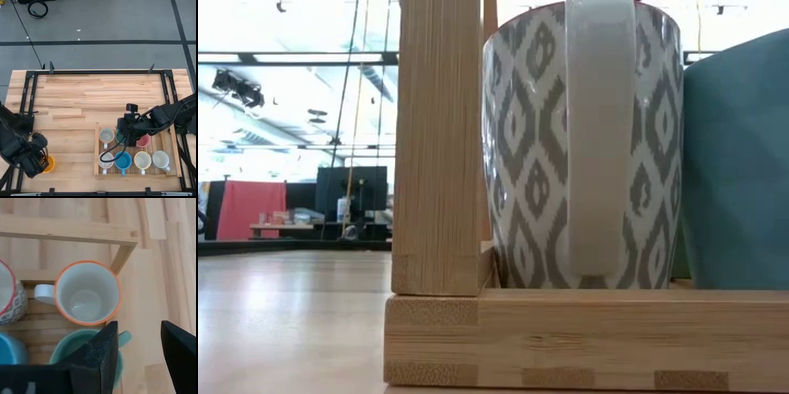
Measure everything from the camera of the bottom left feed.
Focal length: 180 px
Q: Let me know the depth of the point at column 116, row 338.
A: That's 9.0 cm.
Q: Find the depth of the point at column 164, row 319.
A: I'd say 35.1 cm.
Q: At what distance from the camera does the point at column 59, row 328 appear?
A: Its depth is about 32.3 cm.
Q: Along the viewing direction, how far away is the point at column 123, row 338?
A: The depth is 24.7 cm.
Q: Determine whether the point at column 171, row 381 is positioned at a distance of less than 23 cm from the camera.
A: No
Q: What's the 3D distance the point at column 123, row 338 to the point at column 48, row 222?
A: About 16.9 cm.
